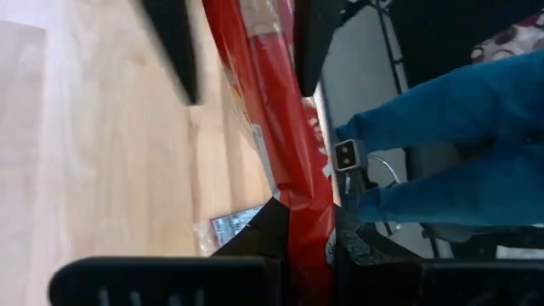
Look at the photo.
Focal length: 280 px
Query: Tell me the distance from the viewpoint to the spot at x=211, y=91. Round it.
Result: Around 14 inches.
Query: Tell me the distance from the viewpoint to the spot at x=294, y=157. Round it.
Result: Around 3 inches.
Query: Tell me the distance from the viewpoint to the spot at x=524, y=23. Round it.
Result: Around 57 inches.
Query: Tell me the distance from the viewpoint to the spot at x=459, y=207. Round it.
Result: Around 32 inches.
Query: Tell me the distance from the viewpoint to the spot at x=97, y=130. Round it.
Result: Around 11 inches.
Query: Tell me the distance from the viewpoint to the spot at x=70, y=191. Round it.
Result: Around 10 inches.
